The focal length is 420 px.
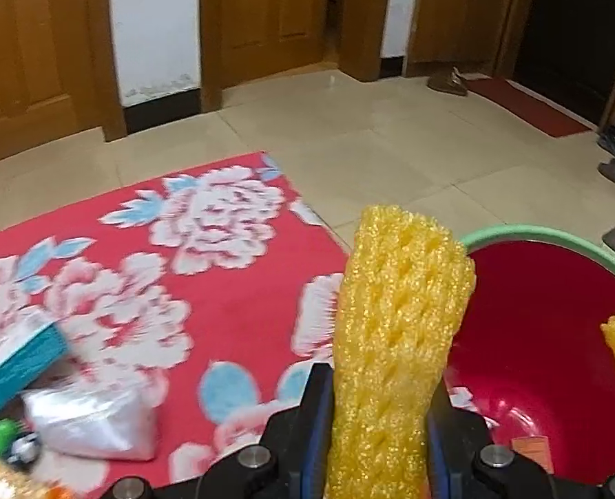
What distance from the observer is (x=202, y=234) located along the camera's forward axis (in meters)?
0.32

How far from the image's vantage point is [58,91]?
1555 millimetres

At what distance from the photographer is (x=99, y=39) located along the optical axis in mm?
1362

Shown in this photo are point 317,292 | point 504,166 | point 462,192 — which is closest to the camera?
point 317,292

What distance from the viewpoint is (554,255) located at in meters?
0.34

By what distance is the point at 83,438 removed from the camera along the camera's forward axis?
174 mm

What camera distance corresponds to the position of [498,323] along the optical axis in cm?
39.7

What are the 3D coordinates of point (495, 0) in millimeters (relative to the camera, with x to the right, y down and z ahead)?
(1078, -1566, 2094)

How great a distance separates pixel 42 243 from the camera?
31.2cm

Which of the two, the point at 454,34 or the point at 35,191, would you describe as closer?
the point at 35,191

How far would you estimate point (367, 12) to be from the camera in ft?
6.38

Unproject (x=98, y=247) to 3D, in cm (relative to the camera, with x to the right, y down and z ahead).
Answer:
(-16.8, -0.3, 30.9)

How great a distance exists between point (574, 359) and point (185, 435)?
15.03 inches

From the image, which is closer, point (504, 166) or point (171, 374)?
point (171, 374)

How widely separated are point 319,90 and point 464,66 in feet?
3.47

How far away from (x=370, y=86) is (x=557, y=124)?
104.0 centimetres

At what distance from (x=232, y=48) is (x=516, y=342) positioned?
6.518 ft

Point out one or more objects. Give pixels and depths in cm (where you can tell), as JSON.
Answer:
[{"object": "bin", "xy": [532, 364], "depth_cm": 41.8}, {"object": "yellow foam net", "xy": [394, 343]}]
